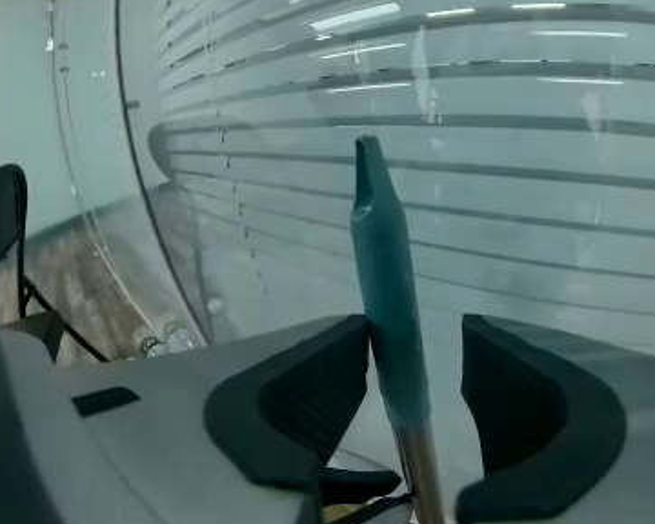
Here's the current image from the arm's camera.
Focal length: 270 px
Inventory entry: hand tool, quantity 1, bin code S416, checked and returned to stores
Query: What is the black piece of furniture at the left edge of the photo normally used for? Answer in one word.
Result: Sitting
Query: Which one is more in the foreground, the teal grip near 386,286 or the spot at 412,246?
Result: The teal grip near 386,286.
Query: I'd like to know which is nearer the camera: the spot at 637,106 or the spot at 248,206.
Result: The spot at 637,106.
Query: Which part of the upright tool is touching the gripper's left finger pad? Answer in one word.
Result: Handle
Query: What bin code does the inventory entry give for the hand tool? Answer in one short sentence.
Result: The bin code is S416.
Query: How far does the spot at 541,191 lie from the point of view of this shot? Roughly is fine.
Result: 9 cm.
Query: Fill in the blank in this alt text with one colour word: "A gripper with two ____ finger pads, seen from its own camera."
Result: Black
